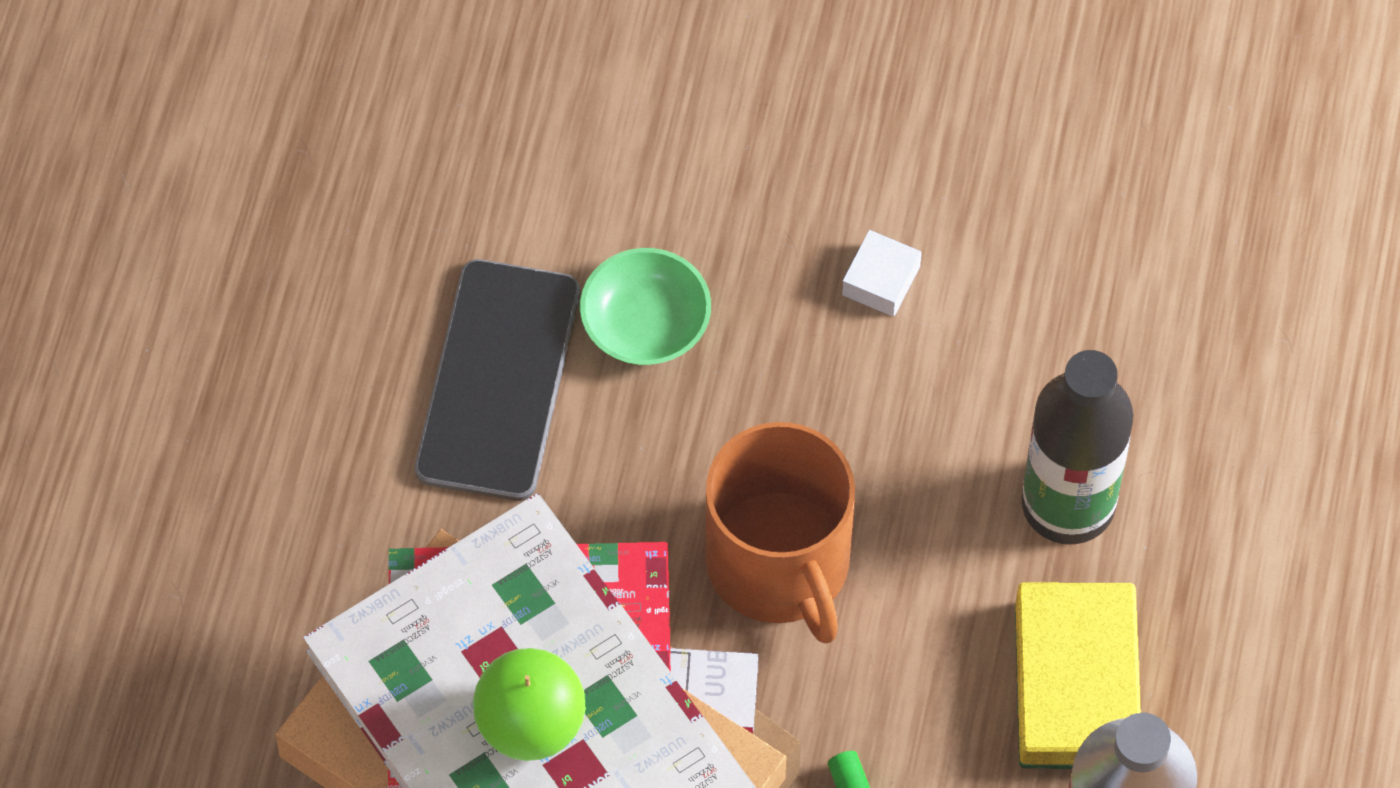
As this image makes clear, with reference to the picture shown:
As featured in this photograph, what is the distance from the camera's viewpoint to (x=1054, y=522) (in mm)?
2819

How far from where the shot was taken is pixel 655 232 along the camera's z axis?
2.933m

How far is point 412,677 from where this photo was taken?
2.646m

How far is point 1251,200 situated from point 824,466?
0.348m

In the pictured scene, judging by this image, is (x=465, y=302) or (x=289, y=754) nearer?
(x=289, y=754)

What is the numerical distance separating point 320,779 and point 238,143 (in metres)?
0.468

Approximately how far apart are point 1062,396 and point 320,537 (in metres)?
0.459

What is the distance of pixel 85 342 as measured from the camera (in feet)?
9.510

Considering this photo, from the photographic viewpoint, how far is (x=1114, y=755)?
260.9 centimetres

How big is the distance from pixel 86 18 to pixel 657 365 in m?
0.435

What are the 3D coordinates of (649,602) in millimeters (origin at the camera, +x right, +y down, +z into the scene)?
(-29, 118, 2688)

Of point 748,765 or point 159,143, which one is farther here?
point 159,143

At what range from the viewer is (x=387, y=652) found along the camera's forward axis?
8.703 feet

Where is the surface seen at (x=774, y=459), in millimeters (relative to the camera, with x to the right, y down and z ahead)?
(44, 39, 2809)

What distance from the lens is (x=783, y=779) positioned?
2696mm

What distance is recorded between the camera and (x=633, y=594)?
2691 millimetres

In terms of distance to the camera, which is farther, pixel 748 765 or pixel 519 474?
pixel 519 474
